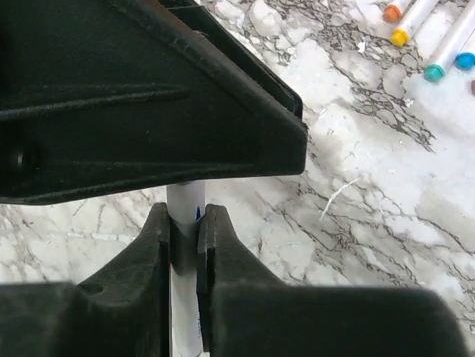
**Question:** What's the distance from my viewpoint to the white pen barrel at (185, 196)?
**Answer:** 122 millimetres

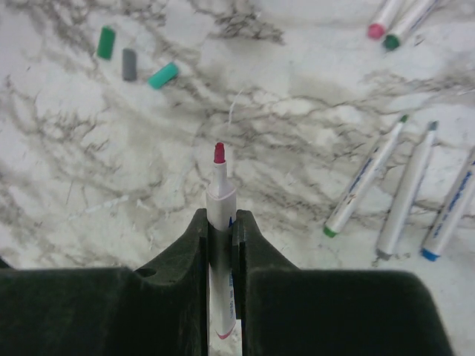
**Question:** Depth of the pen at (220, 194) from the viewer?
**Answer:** 125 millimetres

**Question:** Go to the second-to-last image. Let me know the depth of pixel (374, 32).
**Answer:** 298 millimetres

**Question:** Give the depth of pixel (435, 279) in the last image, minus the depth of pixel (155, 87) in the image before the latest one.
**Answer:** 135 millimetres

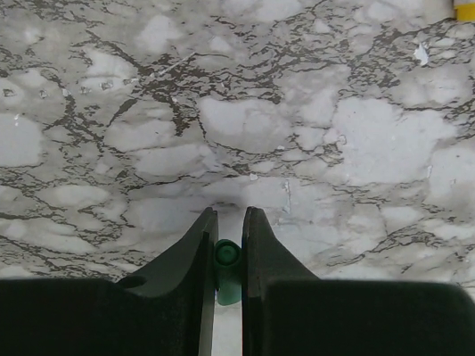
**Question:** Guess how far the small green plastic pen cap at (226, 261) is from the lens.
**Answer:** 124 millimetres

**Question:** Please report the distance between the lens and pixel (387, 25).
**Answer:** 142 millimetres

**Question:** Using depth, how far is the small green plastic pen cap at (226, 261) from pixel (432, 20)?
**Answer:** 132 millimetres

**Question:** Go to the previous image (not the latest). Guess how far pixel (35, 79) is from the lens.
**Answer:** 342 millimetres

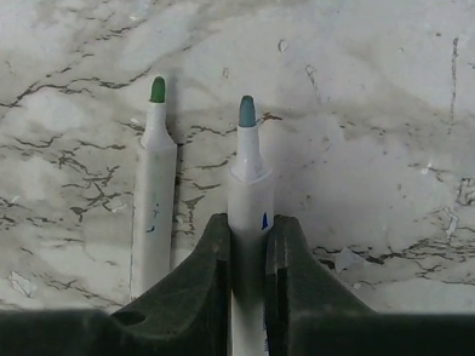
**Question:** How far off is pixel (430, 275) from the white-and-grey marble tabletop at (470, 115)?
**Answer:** 52 millimetres

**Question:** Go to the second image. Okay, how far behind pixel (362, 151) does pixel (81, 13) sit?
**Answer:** 78 millimetres

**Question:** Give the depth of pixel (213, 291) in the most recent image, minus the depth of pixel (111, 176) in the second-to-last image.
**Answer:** -55 millimetres

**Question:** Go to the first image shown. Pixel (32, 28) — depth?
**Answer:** 84 millimetres

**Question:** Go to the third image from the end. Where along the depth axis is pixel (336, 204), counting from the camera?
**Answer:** 246 millimetres

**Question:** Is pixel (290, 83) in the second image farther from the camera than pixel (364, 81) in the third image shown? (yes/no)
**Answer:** Yes

